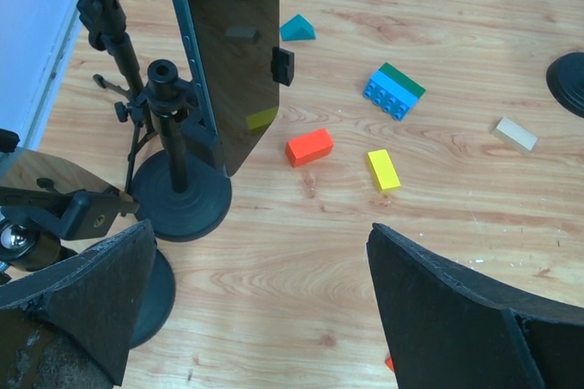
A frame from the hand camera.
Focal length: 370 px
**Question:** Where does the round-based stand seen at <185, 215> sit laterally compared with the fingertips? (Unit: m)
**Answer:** Left 0.083m.

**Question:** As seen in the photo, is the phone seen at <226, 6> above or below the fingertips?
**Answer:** Above.

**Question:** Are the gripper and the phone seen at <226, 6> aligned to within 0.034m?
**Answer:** No.

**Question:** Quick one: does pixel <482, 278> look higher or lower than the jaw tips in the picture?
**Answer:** Lower.

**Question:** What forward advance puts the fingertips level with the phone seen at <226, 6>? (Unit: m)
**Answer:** 0.079m.

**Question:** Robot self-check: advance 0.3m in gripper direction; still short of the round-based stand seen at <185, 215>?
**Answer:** No.

